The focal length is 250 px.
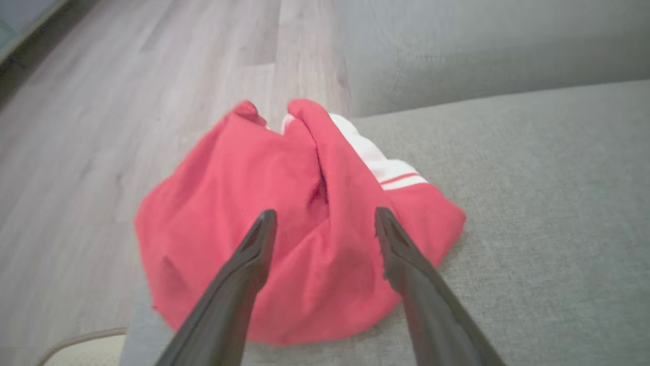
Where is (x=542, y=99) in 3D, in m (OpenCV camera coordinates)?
(0.194, -0.085, 0.214)

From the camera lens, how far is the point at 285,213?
138 millimetres

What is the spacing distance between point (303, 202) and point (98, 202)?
2.995 feet

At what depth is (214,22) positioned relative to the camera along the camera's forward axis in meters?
1.207

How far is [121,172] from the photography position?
31.01 inches

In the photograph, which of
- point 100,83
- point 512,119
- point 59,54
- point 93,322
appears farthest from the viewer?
point 59,54

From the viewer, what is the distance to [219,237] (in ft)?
0.431

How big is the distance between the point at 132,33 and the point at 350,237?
186.6 centimetres

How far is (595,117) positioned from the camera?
0.608 ft

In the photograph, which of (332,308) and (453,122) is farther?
(453,122)

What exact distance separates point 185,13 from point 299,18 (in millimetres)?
732

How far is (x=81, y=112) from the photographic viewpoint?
3.310 feet

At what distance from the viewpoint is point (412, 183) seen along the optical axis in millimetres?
160

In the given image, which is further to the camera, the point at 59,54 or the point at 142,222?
the point at 59,54

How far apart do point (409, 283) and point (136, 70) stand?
4.876ft

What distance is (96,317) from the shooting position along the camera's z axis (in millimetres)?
565

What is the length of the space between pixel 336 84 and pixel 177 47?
34.01 inches

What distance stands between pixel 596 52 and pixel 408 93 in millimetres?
242

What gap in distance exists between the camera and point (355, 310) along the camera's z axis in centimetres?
13.2

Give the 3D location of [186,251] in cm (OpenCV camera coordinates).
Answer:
(-7.1, 2.9, 12.5)

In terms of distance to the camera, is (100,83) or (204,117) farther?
(100,83)

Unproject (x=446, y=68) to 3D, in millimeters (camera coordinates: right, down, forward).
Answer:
(157, -163, 316)

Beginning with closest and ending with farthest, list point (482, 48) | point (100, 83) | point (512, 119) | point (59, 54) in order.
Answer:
1. point (512, 119)
2. point (482, 48)
3. point (100, 83)
4. point (59, 54)
